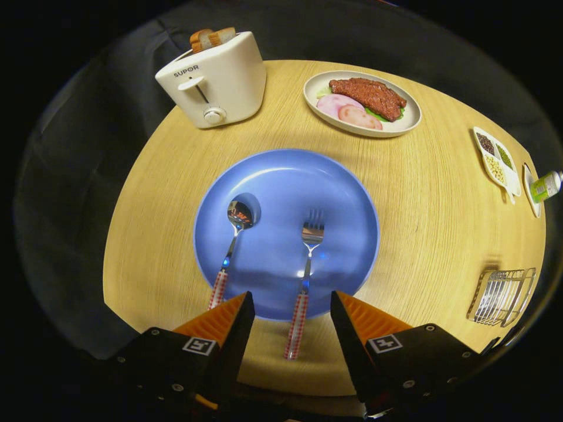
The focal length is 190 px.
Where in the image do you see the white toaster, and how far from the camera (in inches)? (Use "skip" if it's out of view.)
[213, 82], 7.4 inches

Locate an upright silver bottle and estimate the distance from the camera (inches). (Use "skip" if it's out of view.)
skip

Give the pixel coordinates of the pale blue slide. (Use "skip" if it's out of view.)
skip

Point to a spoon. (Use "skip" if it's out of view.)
[233, 240]

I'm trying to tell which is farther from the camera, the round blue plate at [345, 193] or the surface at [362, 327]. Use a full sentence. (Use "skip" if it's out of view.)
Between the round blue plate at [345, 193] and the surface at [362, 327], the greater distance from the camera belongs to the round blue plate at [345, 193].

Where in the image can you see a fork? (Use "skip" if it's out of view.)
[311, 244]

